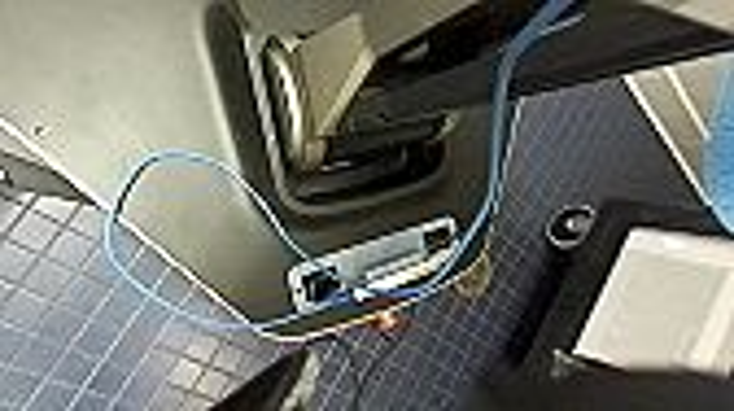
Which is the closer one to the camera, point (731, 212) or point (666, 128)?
point (731, 212)

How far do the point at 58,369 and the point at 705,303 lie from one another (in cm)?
110.5

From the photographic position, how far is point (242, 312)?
15.10 inches

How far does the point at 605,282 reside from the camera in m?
0.852

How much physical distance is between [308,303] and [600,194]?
3.697ft

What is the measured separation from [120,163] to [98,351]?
43.6cm

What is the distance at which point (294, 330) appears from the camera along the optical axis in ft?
1.316

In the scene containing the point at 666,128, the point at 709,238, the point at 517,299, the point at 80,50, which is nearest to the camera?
the point at 80,50

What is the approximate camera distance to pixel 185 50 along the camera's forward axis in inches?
14.12

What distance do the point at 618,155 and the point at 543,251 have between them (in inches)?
16.93

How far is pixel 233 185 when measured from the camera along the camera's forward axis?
0.374 m

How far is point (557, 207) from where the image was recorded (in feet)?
3.622

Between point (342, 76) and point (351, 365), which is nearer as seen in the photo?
point (342, 76)

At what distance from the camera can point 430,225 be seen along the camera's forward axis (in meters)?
0.473

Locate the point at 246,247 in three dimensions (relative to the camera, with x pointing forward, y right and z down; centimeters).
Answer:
(38.1, -11.2, 3.0)

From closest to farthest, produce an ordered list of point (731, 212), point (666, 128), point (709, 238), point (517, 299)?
point (731, 212) < point (709, 238) < point (517, 299) < point (666, 128)

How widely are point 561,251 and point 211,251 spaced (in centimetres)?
105.4

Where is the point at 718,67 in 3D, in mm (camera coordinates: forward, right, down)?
(1045, 959, -400)

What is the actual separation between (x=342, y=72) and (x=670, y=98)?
1.356 m

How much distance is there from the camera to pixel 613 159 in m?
1.212

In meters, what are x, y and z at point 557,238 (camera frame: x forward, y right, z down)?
(1.049, 0.524, 0.058)

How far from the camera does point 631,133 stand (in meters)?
1.243

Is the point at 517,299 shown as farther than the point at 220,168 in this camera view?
Yes
